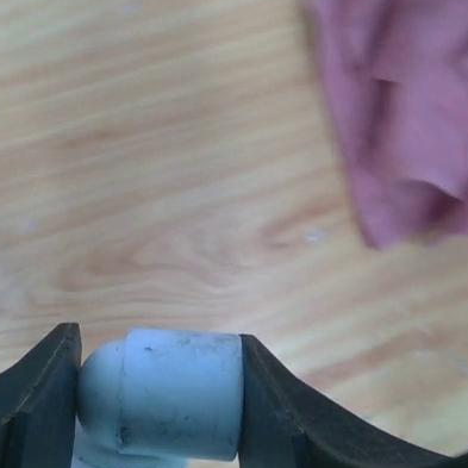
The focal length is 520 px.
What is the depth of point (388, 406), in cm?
32.2
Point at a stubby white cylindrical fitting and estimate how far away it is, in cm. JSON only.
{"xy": [161, 380], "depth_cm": 12.3}
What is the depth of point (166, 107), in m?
0.28
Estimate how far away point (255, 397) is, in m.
0.11
